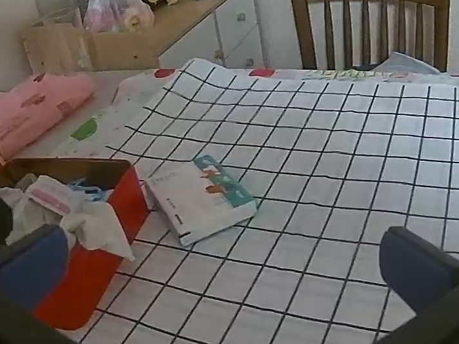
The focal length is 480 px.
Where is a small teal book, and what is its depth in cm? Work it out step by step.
Location: (203, 201)
Opposite edges: (165, 216), (231, 177)
Size in the image = √((231 − 165)² + (216 − 177)²) = 77 px
True size ≈ 8.2 cm
Distance = focal length × true size / size in the image = 480 × 8.2 / 77 = 51.1 cm
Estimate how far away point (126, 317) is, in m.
0.389
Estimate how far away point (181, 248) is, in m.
0.458
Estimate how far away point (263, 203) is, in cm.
49.7
